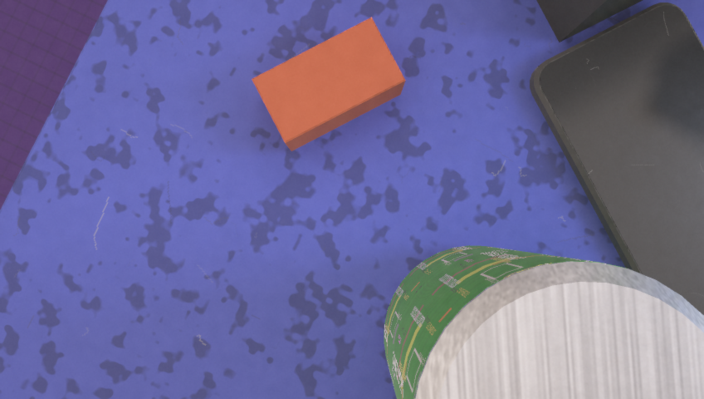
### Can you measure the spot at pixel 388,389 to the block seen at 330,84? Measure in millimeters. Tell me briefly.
They're about 126 millimetres apart.

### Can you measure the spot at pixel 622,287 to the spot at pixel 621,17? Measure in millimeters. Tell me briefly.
They're about 161 millimetres apart.

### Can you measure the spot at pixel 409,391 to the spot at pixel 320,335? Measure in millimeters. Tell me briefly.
They're about 101 millimetres apart.

